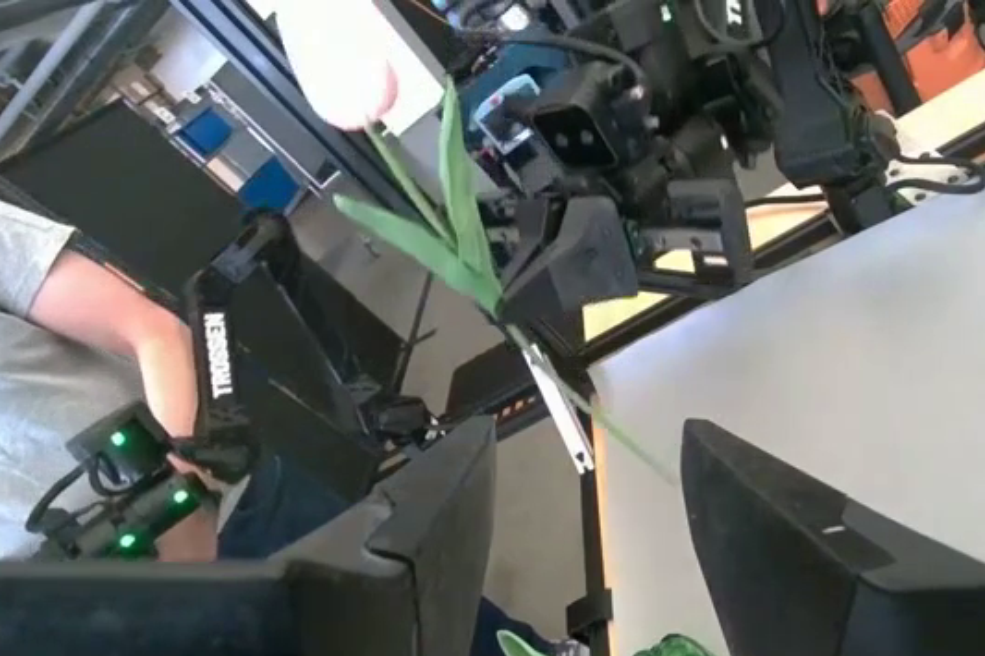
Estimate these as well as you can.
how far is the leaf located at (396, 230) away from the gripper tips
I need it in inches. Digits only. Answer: 6.9
